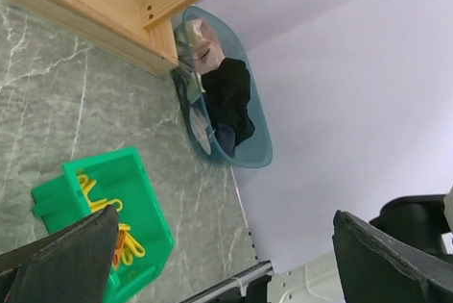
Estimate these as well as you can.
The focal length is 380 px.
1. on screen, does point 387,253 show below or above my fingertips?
below
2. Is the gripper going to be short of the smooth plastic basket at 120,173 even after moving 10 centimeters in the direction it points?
yes
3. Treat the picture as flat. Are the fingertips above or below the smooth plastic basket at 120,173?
below
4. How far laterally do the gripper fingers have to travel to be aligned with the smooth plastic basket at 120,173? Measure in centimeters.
15.5 centimeters to the left
